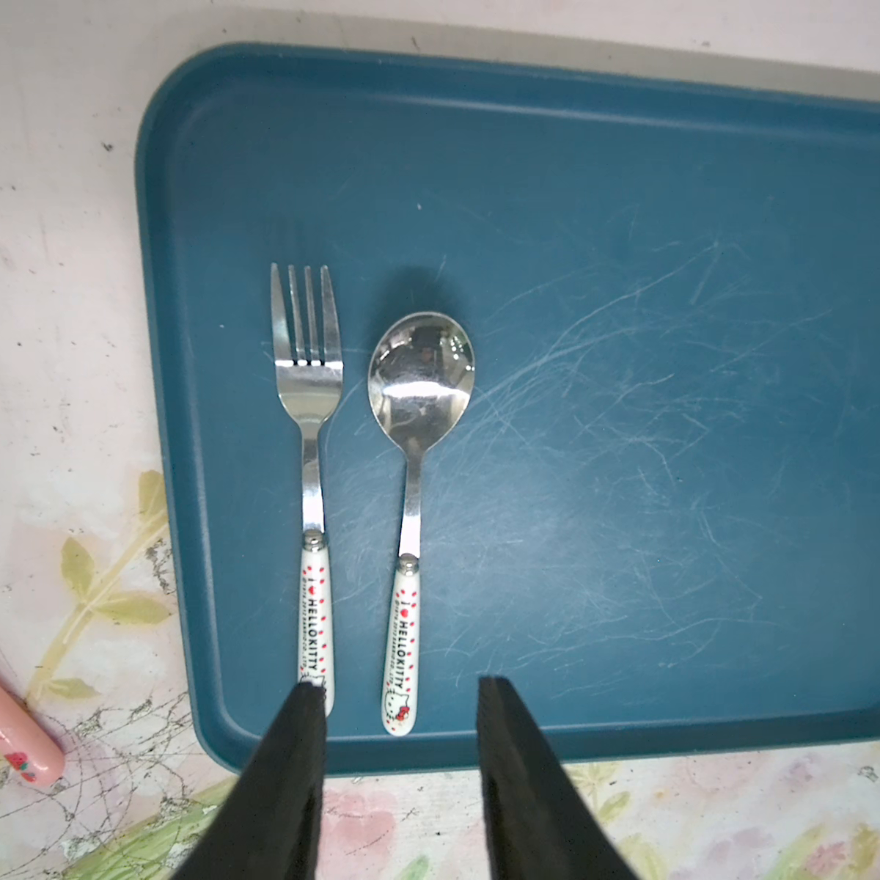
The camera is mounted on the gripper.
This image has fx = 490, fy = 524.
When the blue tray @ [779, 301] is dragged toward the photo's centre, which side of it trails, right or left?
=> Right
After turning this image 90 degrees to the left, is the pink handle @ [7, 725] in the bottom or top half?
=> Bottom
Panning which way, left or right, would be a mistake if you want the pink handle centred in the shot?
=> Right
